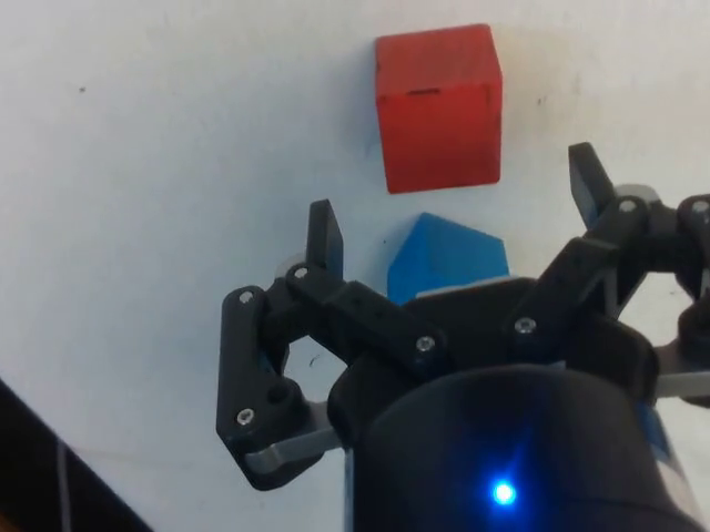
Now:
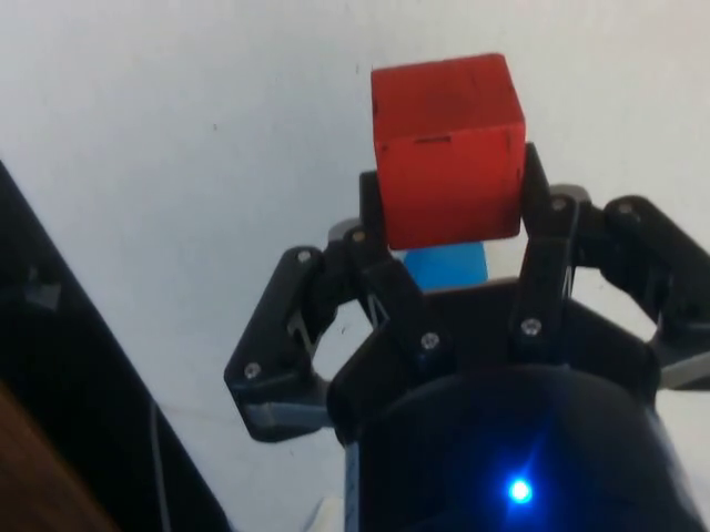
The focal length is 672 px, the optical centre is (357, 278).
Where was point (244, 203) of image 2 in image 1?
[146, 202]
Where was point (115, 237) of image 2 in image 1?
out of view
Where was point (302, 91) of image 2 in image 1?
[207, 24]
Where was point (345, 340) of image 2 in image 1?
[316, 374]
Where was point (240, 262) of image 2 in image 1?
[155, 282]
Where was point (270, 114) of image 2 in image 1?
[161, 65]
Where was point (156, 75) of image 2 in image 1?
out of view
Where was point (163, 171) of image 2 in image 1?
[15, 161]
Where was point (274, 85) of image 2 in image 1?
[160, 17]
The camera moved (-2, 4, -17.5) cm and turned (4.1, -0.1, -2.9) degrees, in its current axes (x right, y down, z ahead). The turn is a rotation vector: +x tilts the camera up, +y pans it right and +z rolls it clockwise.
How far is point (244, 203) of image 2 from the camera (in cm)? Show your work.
In image 1: (146, 202)
Lens distortion: small
Without the rotation = (146, 202) rotated by (-4.1, 0.1, 2.9) degrees = (151, 240)
Shift in x = 151 − 244 = -93 px
Pixels from centre = 151 − 357 = -206 px
Depth = (focal length × move right − pixels from centre × move ahead) ÷ shift = (672 × (-2) − (-206) × (-17.5)) ÷ (-93) = (-1344 − 3605) ÷ (-93) = -4949 ÷ (-93) = 53.2 cm
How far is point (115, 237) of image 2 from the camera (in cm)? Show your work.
In image 1: out of view, so can't triangulate
Depth by eye ≈ 57.4 cm
